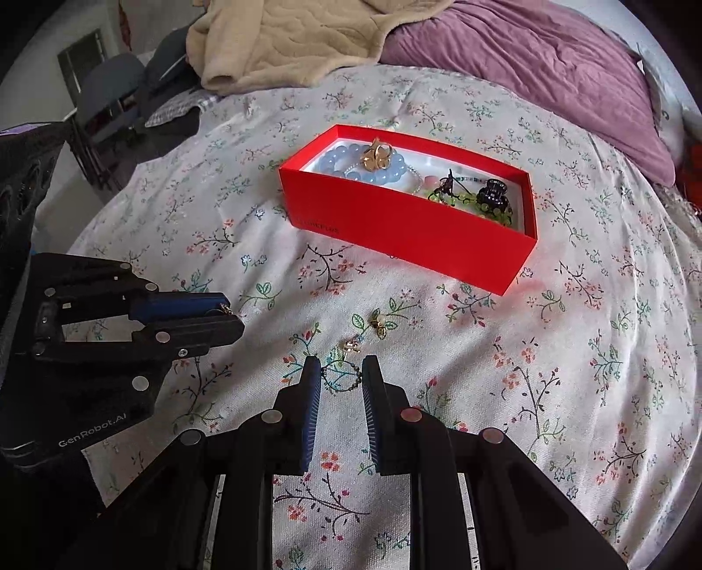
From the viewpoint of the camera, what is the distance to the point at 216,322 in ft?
0.418

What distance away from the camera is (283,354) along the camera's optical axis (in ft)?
0.527

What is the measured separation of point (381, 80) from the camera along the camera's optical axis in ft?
1.183

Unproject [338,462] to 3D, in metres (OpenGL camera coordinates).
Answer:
(-0.002, -0.089, -0.125)

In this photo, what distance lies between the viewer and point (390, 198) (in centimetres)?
15.7

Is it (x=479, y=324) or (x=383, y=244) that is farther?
(x=383, y=244)

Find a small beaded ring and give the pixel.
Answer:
[342,373]

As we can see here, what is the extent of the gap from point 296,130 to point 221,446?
38.0 cm

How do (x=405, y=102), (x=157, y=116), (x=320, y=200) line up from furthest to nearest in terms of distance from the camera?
(x=157, y=116), (x=405, y=102), (x=320, y=200)

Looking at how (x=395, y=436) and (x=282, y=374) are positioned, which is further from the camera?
(x=282, y=374)

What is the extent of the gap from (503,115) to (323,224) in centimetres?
33.7

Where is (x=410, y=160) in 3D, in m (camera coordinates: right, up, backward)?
(0.058, 0.116, -0.206)

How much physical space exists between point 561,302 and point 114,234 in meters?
0.517

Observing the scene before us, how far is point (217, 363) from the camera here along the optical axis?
16.2 cm

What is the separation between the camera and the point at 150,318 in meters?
0.115

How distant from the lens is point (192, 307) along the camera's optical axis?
0.431ft

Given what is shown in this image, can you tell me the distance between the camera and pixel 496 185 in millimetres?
162

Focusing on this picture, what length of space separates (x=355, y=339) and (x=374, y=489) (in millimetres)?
91
